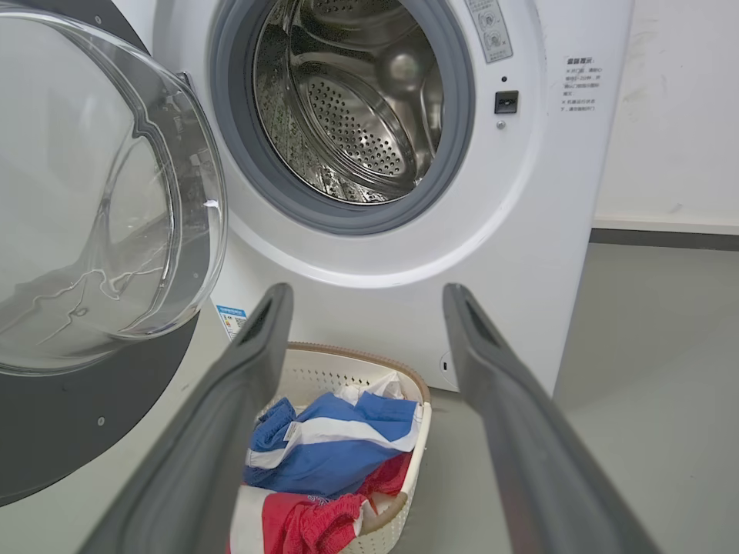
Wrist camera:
How far apart are the point at [207, 447] and the point at [443, 254] in real space, point to point? Answer in mm.
approx. 464 mm
I need to know if the point at [580, 193] is closer than 900 mm to the camera.
yes
The point at [203, 48] is how far from the camera? Answer in mm.
approx. 462 mm
camera to the point at [610, 433] distance pls
Answer in mm.
approx. 580 mm
Identify the one closer to the camera: the point at [435, 219] or the point at [322, 86].
the point at [435, 219]
What's the camera's distance to the point at [443, 254]? Answer in mm.
approx. 508 mm
Next, the distance between the point at [203, 48] and the point at [580, 193]. Answer in mm.
approx. 476 mm
Tell me the distance from the viewpoint to the point at [207, 447]. Answer in mm.
approx. 66 mm
